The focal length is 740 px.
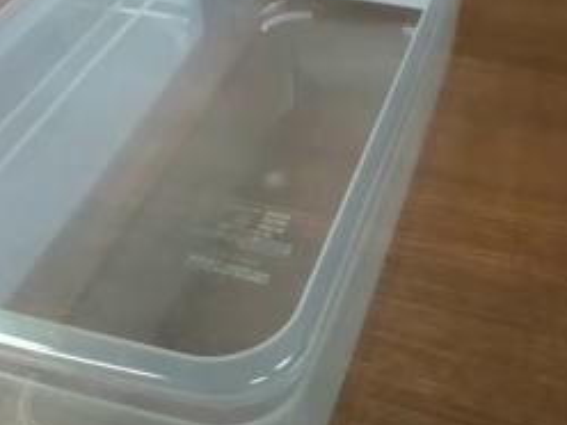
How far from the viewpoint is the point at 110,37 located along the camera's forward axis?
0.306 metres

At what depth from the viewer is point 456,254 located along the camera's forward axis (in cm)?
30.1

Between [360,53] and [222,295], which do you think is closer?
[222,295]

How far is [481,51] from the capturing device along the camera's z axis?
40.4cm

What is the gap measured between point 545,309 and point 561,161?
9.1cm

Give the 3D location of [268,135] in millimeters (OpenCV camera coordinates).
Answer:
(-6, -36, 355)

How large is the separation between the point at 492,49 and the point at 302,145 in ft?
0.439

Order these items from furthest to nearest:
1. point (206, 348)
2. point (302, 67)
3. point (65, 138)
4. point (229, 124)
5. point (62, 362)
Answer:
point (302, 67) > point (229, 124) > point (65, 138) > point (206, 348) > point (62, 362)

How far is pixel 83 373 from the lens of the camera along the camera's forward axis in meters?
0.161

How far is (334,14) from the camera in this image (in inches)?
16.99

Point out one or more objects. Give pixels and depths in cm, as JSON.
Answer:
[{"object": "container", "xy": [360, 92], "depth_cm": 38.0}]

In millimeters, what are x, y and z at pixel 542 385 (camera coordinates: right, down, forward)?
(92, 61, 255)

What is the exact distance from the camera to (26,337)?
0.532 ft

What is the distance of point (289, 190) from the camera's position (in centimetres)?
32.8

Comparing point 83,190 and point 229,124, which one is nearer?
point 83,190

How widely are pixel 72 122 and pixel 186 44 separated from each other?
0.100 meters

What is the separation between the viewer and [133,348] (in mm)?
158

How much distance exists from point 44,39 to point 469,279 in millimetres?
179
